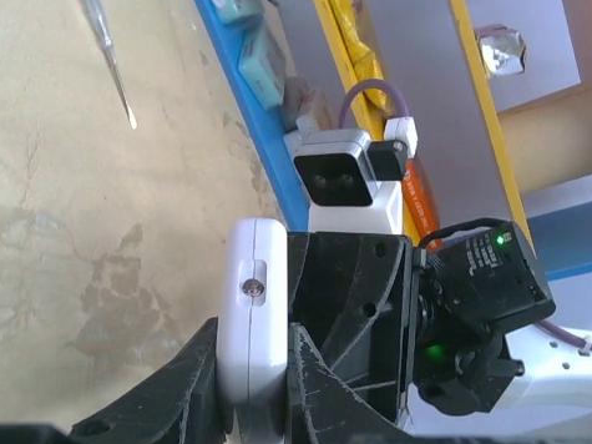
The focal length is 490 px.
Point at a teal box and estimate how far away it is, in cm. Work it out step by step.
Location: (263, 61)
Opposite edges: (245, 38), (283, 95)
Span in the image = √((283 - 245)² + (95 - 38)²) = 69 px
Physical span ≈ 8.6 cm
Depth = focal length · physical span / span in the image = 490 · 8.6 / 69 = 61.1 cm
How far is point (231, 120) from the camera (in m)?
0.58
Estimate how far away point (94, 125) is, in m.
0.36
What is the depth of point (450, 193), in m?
0.85
